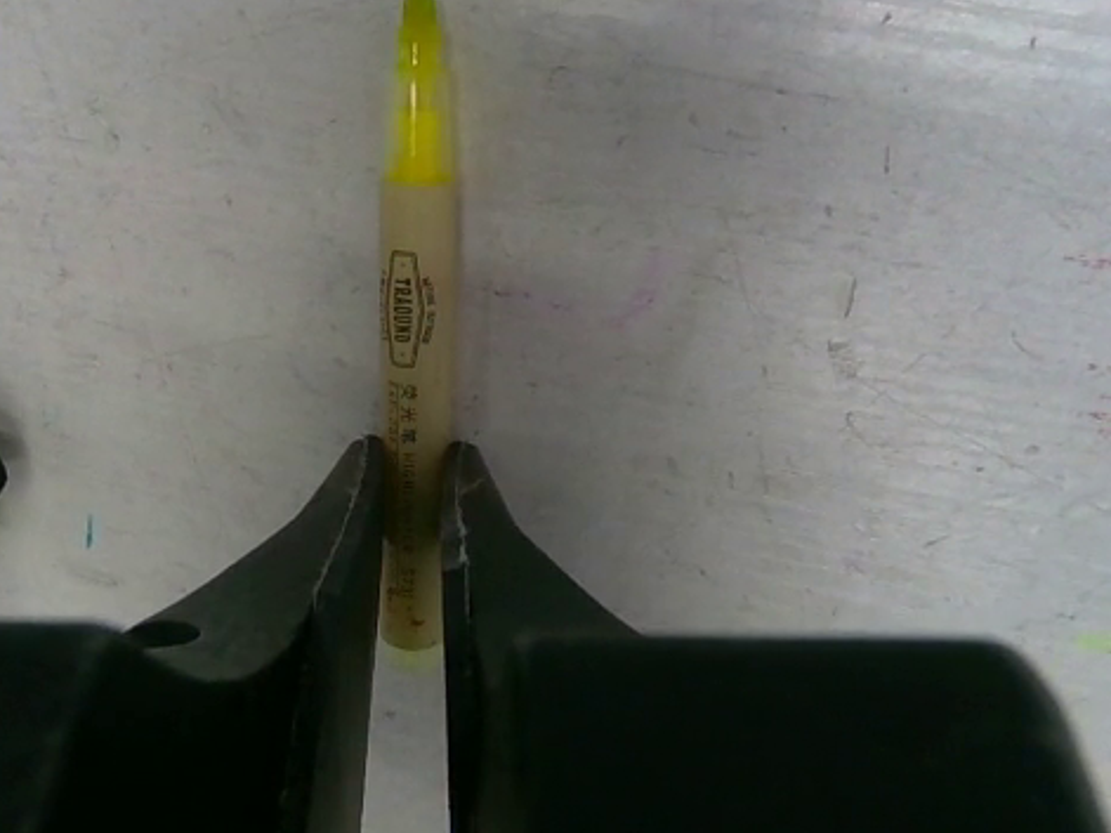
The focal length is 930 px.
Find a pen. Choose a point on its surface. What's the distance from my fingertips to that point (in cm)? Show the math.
Where the fingertips would meet: at (416, 468), depth ~ 14.9 cm
Pen: at (421, 197), depth ~ 13.0 cm
Forward = object depth - fingertip depth = 13.0 - 14.9 = -1.9 cm
Right of the fingertips ~ 0.1 cm
Down from the fingertips ~ -4.0 cm
Distance = sqrt(forward**2 + right**2 + down**2) = sqrt((-1.9)**2 + 0.1**2 + (-4.0)**2) = 4.4 cm
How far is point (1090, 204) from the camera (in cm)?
11.7
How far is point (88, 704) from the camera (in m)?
0.04
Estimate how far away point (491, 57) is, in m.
0.13
